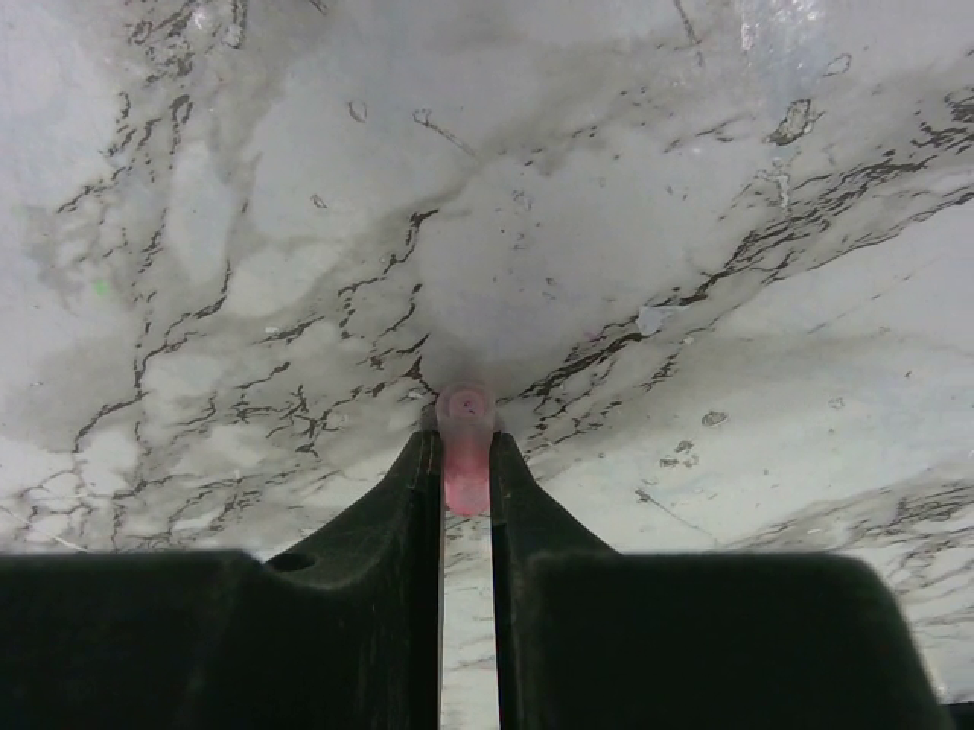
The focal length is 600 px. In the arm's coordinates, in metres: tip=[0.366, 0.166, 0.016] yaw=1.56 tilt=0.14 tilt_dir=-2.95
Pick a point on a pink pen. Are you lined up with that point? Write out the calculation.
Pink pen: at (464, 406)
Spot straight below the gripper: (468, 447)
Gap right in the image: about 0.000 m
Gap up in the image: about 0.014 m
Image right, in the arm's axes = (cos(yaw), sin(yaw)) = (cos(1.56), sin(1.56)) = (0.011, 1.000)
Image up, in the arm's axes = (-sin(yaw), cos(yaw)) = (-1.000, 0.011)
Move = gap right * image right + gap up * image up = 0.000 * (0.011, 1.000) + 0.014 * (-1.000, 0.011) = (-0.014, 0.000) m
New position = tip + move = (0.366, 0.166) + (-0.014, 0.000) = (0.352, 0.166) m
Distance to move = sqrt((-0.014)^2 + 0.000^2) = 0.014 m
Lined up (within 0.02 m)? 0.014 < 0.02, so yes
